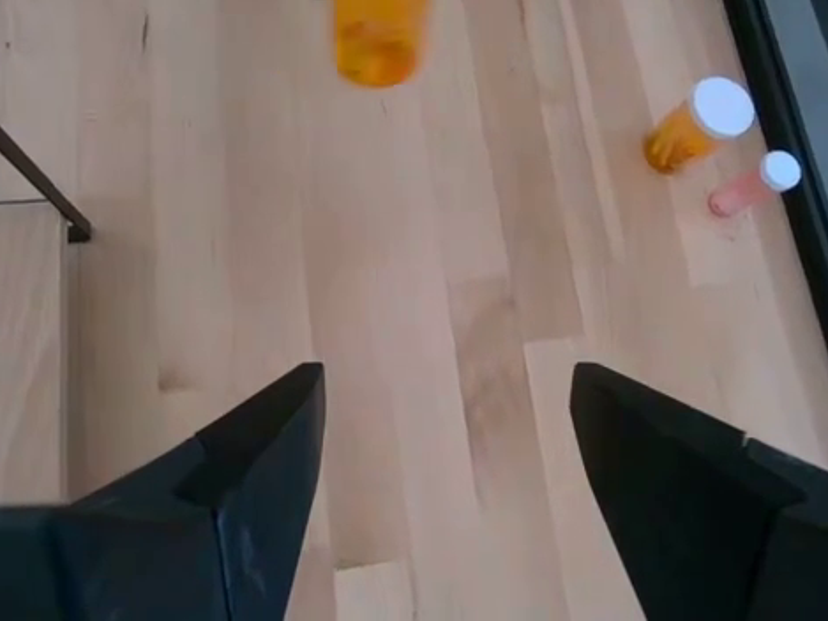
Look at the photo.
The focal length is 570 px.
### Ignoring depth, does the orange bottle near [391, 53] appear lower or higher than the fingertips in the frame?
higher

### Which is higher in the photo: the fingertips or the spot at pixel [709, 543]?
the fingertips

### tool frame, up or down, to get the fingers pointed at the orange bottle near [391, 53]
up

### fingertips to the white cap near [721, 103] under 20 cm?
nope

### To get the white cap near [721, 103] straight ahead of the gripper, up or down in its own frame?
up

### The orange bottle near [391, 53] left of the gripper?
yep

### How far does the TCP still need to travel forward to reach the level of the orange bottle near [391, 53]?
about 151 mm

